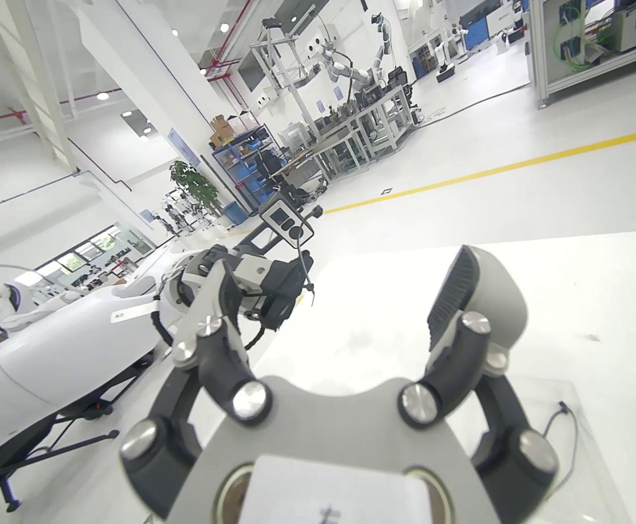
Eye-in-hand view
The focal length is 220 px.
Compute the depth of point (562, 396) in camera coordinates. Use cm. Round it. About 23 cm.
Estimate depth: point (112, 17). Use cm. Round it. About 344 cm.
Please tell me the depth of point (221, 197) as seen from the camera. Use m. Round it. About 5.11 m.
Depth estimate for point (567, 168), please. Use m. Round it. About 1.47 m.
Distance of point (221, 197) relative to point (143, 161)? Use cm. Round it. About 268 cm.
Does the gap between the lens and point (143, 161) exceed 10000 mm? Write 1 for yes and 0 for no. 0
